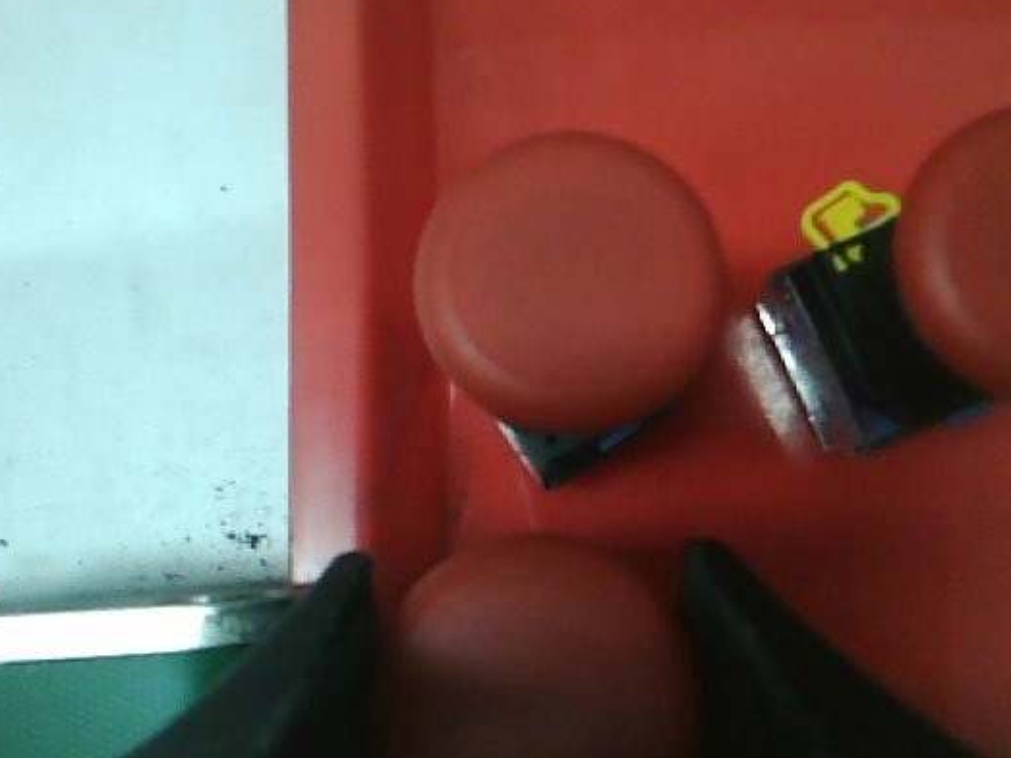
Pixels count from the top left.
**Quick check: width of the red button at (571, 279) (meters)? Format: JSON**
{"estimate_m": 0.037}

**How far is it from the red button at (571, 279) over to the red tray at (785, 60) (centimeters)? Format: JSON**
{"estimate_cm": 11.3}

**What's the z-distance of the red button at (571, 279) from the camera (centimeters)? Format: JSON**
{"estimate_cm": 11.5}

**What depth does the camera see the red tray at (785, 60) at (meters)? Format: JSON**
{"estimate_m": 0.202}

